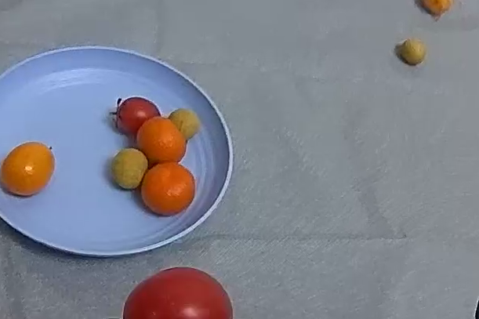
[request] Could you tell me the width of the orange at pixel x=168, y=187? Reply in plain English.
[reply] The orange at pixel x=168, y=187 is approximately 37 millimetres in width.
[request] What's the distance between the red tomato at pixel x=177, y=318 and the blue plate at pixel x=55, y=99? Reply in plain English.
[reply] The actual distance between the red tomato at pixel x=177, y=318 and the blue plate at pixel x=55, y=99 is close to 344 millimetres.
[request] Looking at this photo, is the small yellow fruit at pixel x=128, y=166 or the red tomato at pixel x=177, y=318 farther from where the picture was taken? Reply in plain English.
[reply] Comparing the red tomato at pixel x=177, y=318 and the small yellow fruit at pixel x=128, y=166, the more distant object is the small yellow fruit.
